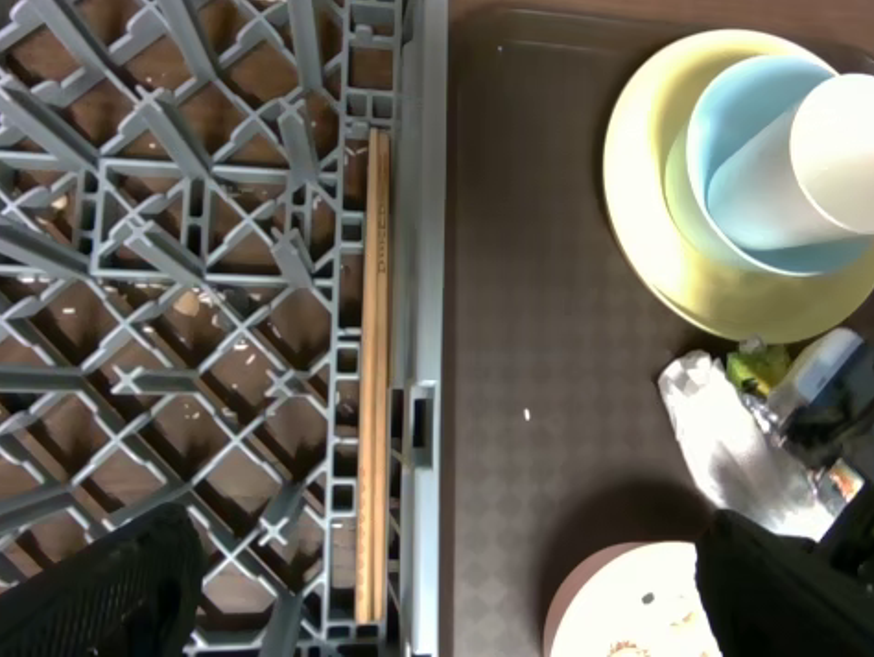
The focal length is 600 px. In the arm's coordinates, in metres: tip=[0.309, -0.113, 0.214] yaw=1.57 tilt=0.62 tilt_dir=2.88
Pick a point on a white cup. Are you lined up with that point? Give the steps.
White cup: pixel (826, 179)
Spot straight below the gripper: (373, 450)
Gap right in the picture ≈ 0.194 m
Gap up in the picture ≈ 0.123 m
Picture right, in the arm's axes = (cos(yaw), sin(yaw)) = (cos(1.57), sin(1.57)) = (0.001, 1.000)
Picture up, in the arm's axes = (-sin(yaw), cos(yaw)) = (-1.000, 0.001)
Move = gap right × picture right + gap up × picture up = 0.194 × (0.001, 1.000) + 0.123 × (-1.000, 0.001) = (-0.123, 0.194) m
New position = tip + move = (0.309, -0.113) + (-0.123, 0.194) = (0.186, 0.081) m
Distance to move = √((-0.123)² + 0.194²) = 0.230 m
Lined up (within 0.02 m)? 0.230 ≥ 0.02, so no
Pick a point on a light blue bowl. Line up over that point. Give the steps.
Light blue bowl: pixel (766, 83)
Spot straight below the gripper: (373, 450)
Gap right in the picture ≈ 0.200 m
Gap up in the picture ≈ 0.192 m
Picture right, in the arm's axes = (cos(yaw), sin(yaw)) = (cos(1.57), sin(1.57)) = (0.001, 1.000)
Picture up, in the arm's axes = (-sin(yaw), cos(yaw)) = (-1.000, 0.001)
Move = gap right × picture right + gap up × picture up = 0.200 × (0.001, 1.000) + 0.192 × (-1.000, 0.001) = (-0.192, 0.200) m
New position = tip + move = (0.309, -0.113) + (-0.192, 0.200) = (0.117, 0.087) m
Distance to move = √((-0.192)² + 0.200²) = 0.277 m
Lined up to begin with (within 0.02 m)? 0.277 ≥ 0.02, so no
